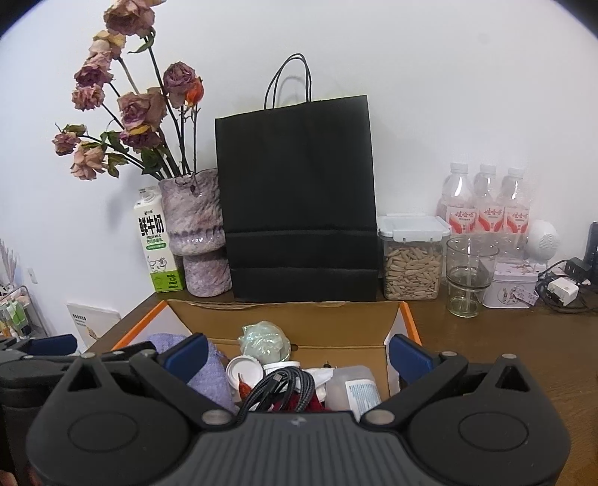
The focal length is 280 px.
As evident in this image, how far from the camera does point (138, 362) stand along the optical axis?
0.244 ft

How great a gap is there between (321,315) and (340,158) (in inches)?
8.69

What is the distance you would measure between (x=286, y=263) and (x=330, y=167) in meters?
0.17

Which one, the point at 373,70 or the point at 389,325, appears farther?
the point at 373,70

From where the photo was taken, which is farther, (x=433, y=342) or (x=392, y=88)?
(x=392, y=88)

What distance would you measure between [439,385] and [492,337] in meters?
0.36

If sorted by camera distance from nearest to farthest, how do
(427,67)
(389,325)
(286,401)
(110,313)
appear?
(286,401) < (389,325) < (427,67) < (110,313)

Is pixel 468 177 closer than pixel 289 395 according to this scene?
No

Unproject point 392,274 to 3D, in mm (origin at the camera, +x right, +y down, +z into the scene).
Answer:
(151, 7, 436)

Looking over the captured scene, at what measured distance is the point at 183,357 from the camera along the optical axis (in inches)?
4.06

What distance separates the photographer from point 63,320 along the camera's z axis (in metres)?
1.01

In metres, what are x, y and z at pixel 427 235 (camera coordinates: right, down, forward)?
(0.193, -0.052, 0.387)

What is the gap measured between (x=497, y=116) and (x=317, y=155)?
0.37 metres

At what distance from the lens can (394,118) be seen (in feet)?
1.41

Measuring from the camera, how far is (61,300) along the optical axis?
37.28 inches

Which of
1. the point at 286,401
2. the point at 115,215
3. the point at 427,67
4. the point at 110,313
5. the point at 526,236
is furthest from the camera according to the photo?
the point at 110,313

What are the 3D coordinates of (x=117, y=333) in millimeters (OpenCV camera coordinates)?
(-343, 119, 434)

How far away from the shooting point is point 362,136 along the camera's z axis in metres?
0.35

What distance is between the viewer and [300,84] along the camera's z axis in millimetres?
441

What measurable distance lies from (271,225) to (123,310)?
0.70 m

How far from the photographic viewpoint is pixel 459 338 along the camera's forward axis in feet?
1.11

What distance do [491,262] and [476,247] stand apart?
3.8cm

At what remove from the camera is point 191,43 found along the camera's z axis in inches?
16.77
